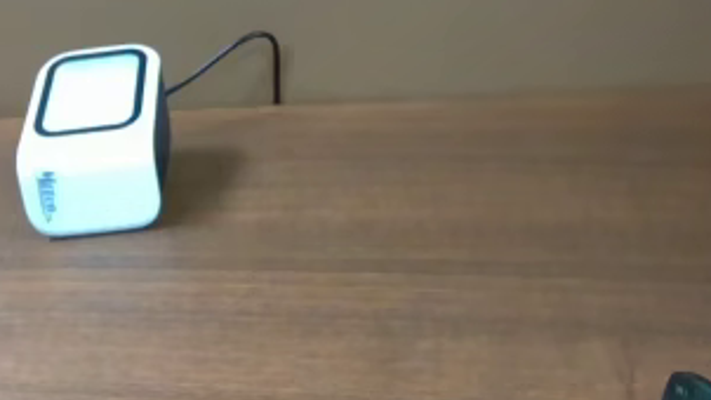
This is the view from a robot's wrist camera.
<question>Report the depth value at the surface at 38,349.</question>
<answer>roughly 40 cm</answer>
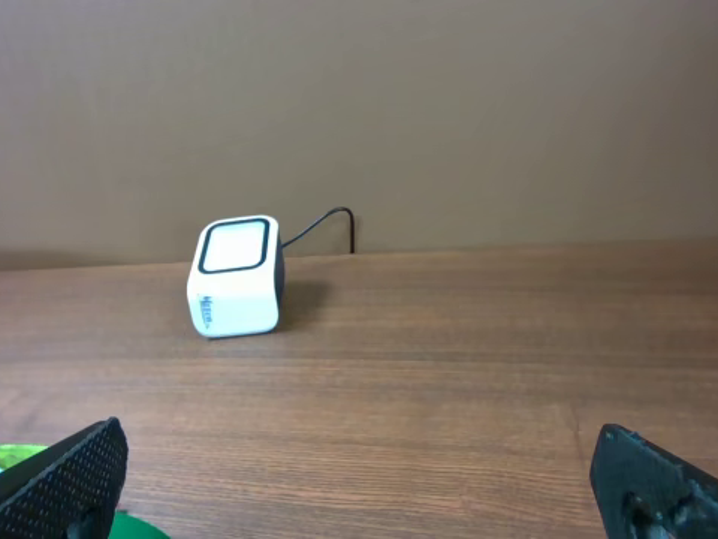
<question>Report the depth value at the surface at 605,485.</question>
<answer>roughly 9 cm</answer>
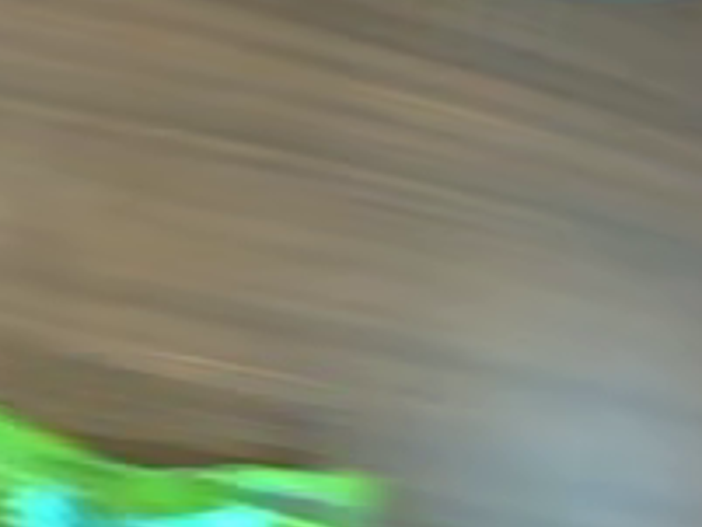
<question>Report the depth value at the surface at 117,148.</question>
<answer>roughly 35 cm</answer>
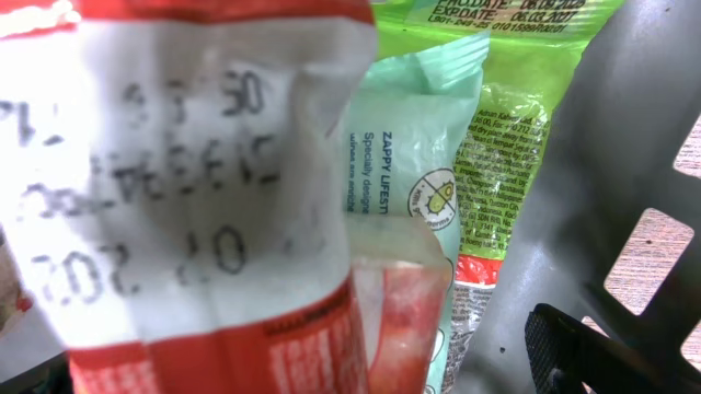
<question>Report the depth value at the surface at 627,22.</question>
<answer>roughly 8 cm</answer>
